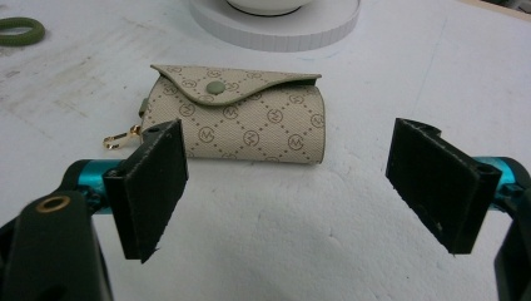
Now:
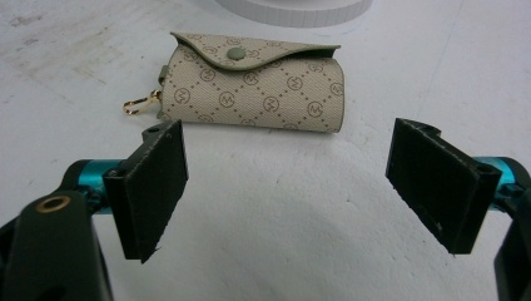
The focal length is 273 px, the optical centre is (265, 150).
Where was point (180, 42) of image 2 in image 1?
[161, 74]
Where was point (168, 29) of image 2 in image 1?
[151, 58]
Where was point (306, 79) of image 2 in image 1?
[286, 112]
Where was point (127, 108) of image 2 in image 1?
[107, 143]
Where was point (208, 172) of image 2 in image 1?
[188, 209]
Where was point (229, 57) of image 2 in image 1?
[209, 91]
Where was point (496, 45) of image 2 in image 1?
[479, 65]
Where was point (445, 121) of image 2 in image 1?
hidden
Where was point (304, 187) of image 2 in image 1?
[286, 222]
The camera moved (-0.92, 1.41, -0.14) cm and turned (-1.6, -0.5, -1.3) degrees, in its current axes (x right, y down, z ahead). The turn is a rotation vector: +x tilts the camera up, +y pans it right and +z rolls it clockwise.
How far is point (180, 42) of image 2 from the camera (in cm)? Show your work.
Match in image 1: (161, 74)
Lens distortion: small
Corrected for the turn = (161, 74) rotated by (1.6, 0.5, 1.3) degrees = (165, 64)
Disparity in y = 64 - 42 = 22 px
Pixels from centre = 64 - 150 = -86 px
Depth = (focal length × move down - pixels from centre × move ahead) / disparity = (273 × 1.41 - (-86) × (-0.14)) / 22 = (384.93 - 12.04) / 22 = 372.89 / 22 = 16.9 cm
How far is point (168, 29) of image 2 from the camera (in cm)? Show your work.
Match in image 1: (151, 58)
Lens distortion: small
Corrected for the turn = (151, 58) rotated by (1.6, 0.5, 1.3) degrees = (155, 47)
Disparity in y = 47 - 29 = 18 px
Pixels from centre = 47 - 150 = -103 px
Depth = (focal length × move down - pixels from centre × move ahead) / disparity = (273 × 1.41 - (-103) × (-0.14)) / 18 = (384.93 - 14.42) / 18 = 370.51 / 18 = 20.6 cm
